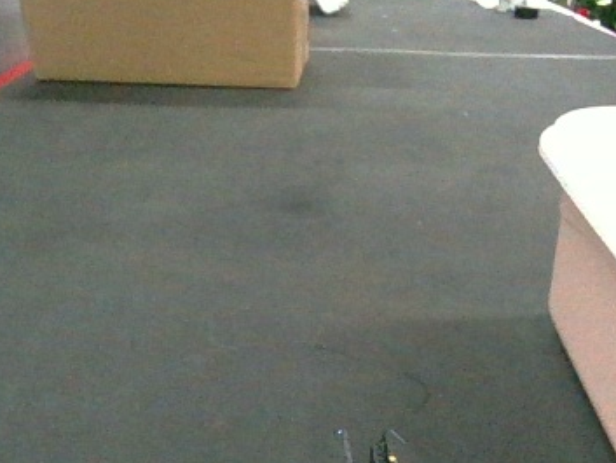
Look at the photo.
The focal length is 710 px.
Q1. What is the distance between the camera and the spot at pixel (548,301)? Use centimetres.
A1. Depth: 57.3 centimetres.

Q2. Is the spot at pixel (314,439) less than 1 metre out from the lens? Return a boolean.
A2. true

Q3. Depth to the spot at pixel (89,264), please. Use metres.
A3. 0.626 metres.

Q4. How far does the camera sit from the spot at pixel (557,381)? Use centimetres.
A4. Roughly 47.1 centimetres.

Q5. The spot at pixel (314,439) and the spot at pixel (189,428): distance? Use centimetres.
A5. Estimated: 7.9 centimetres.

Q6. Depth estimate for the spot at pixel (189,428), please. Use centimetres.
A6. Somewhere near 42.6 centimetres.

